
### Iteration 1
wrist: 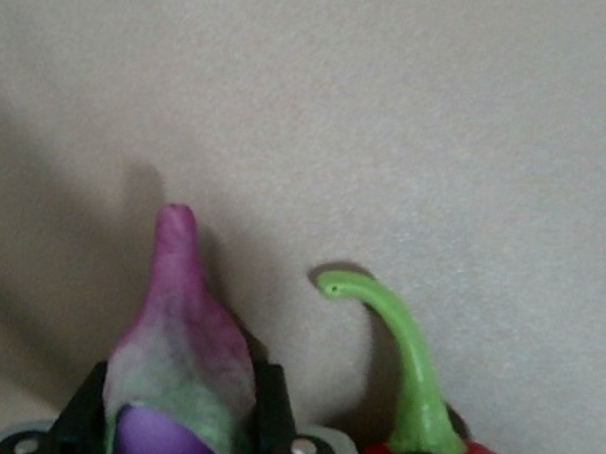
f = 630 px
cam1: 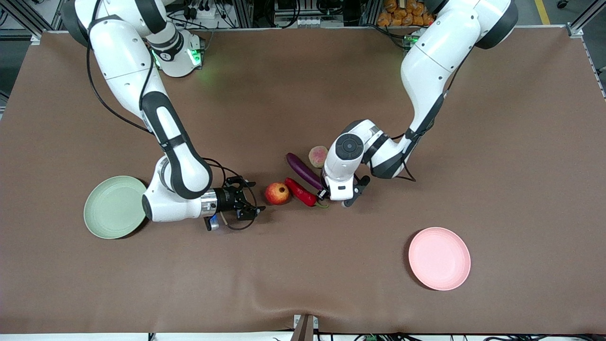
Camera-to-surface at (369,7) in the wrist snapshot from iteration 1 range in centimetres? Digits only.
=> 13.9
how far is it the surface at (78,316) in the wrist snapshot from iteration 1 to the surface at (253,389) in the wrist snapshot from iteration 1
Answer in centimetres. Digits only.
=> 4.6

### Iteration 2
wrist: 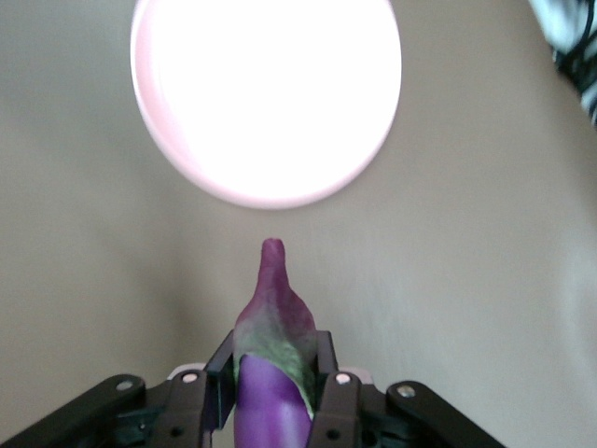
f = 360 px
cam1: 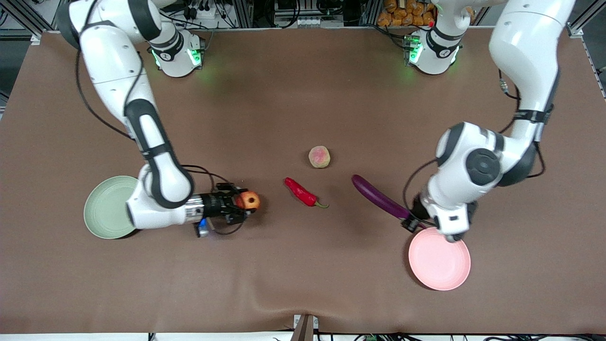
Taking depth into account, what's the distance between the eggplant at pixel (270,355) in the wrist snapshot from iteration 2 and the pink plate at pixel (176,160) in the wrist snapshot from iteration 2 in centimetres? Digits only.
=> 20.1
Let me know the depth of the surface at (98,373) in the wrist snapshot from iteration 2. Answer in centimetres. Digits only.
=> 31.5
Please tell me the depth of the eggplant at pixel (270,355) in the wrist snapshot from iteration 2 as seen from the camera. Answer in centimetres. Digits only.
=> 11.7
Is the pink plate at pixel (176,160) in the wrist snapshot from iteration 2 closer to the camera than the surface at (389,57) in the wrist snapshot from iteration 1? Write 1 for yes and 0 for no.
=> 0
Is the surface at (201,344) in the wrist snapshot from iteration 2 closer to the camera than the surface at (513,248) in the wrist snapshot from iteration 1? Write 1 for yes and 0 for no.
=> 0
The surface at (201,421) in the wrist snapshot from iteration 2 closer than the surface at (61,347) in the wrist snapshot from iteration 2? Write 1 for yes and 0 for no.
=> 1
